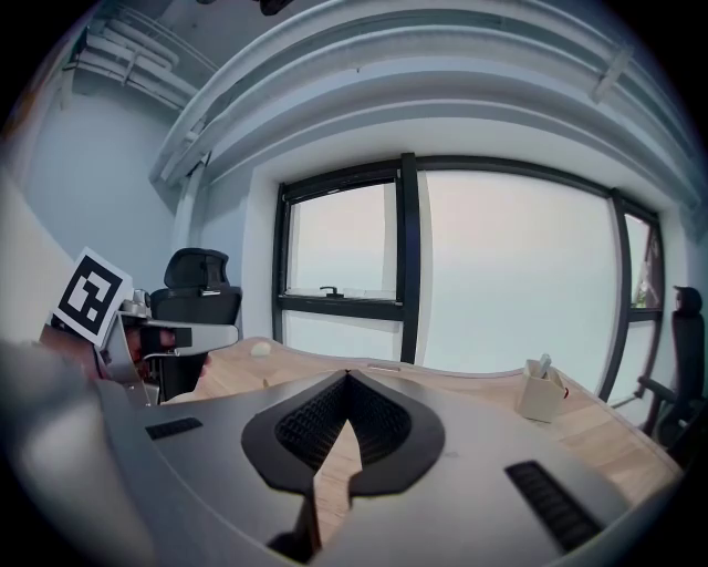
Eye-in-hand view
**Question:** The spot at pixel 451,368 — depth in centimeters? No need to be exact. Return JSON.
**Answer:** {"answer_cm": 79}

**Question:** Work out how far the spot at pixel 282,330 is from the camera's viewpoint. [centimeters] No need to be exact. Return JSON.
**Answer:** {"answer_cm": 111}

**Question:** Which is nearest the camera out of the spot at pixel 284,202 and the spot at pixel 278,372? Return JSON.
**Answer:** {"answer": "spot at pixel 278,372"}

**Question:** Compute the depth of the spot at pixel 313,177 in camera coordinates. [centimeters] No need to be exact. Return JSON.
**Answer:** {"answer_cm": 102}

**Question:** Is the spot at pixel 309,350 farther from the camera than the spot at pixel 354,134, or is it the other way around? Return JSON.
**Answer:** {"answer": "spot at pixel 309,350"}

